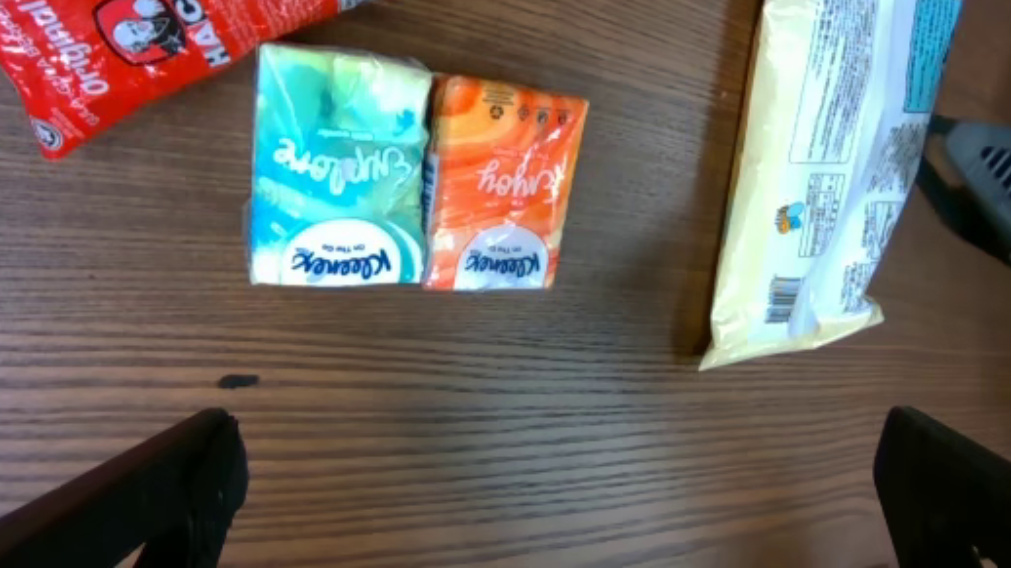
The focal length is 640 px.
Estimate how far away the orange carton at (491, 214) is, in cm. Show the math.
True size ≈ 7.3 cm
Edge pixels: (478, 290), (514, 86)
Apparent size = √((514 − 478)² + (290 − 86)²) = 207 px
Depth = focal length × true size ÷ apparent size = 640 × 7.3 ÷ 207 = 22.6 cm
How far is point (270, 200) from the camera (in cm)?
17.7
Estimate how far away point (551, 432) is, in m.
0.306
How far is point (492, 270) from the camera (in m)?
0.229
